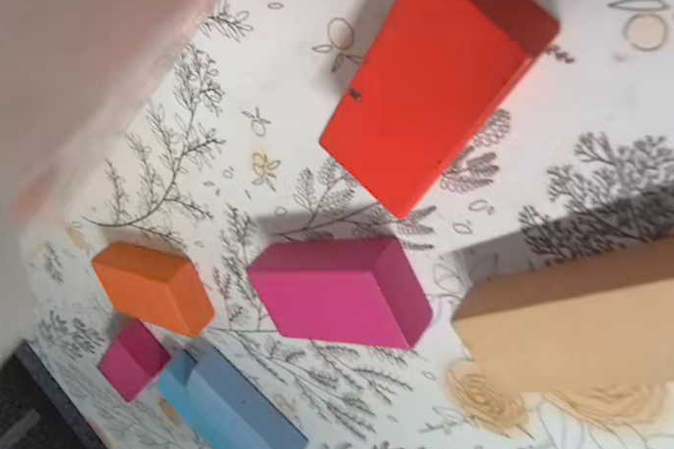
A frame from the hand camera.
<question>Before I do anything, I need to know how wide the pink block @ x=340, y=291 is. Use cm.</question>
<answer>3.2 cm</answer>
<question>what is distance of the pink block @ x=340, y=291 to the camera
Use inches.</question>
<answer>8.0 in</answer>
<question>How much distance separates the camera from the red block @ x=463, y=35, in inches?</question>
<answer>5.3 in</answer>
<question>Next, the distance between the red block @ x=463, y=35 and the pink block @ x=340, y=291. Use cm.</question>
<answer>9.7 cm</answer>
